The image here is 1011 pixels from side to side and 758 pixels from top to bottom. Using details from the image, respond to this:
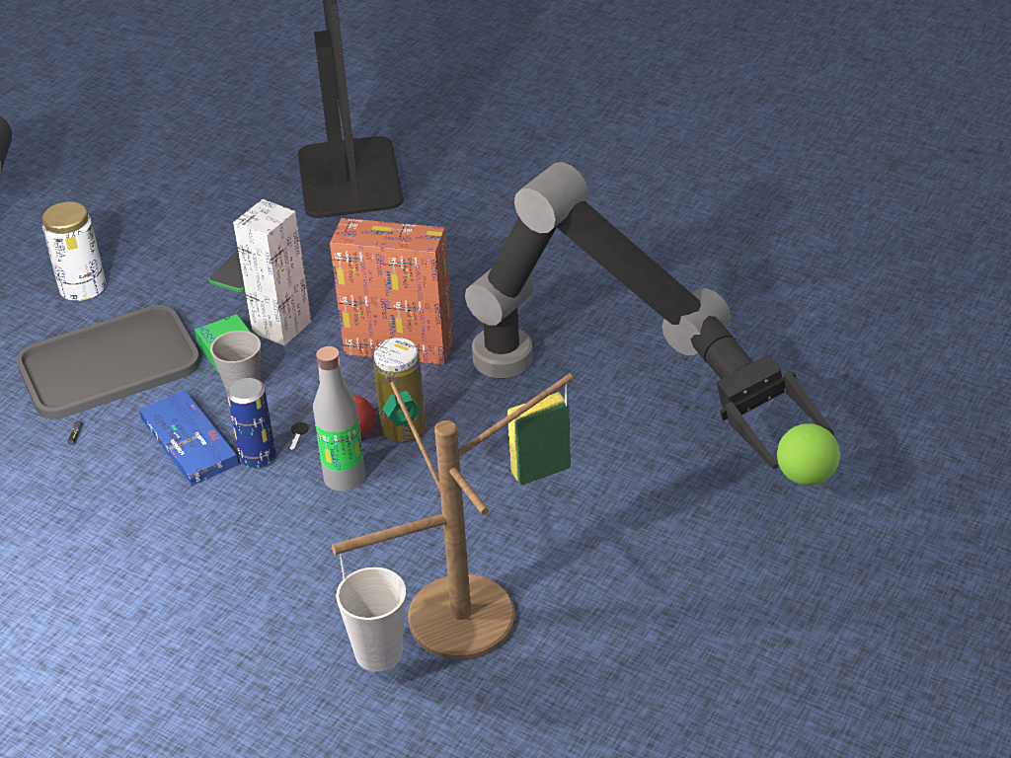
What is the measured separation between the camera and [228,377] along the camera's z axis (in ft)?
8.510

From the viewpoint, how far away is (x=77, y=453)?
8.346 ft

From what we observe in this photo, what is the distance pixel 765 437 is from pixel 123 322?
1.028 m

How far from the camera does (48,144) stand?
10.397 feet

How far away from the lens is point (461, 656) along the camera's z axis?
2.218m

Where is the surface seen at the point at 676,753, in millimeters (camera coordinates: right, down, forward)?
(207, 454, 2102)

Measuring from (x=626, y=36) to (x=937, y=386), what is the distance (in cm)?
112.5

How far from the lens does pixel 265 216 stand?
2603 mm

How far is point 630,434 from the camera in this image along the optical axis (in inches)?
99.55

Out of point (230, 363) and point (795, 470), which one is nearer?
point (795, 470)

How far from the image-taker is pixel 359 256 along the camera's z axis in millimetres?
2553

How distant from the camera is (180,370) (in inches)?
104.41

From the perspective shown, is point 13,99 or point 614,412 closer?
point 614,412

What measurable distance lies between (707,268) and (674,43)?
0.711 meters

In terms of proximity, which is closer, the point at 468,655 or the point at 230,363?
the point at 468,655

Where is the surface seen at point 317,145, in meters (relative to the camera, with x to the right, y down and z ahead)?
(-0.338, -0.419, 3.114)

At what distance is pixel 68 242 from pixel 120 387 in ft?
0.894
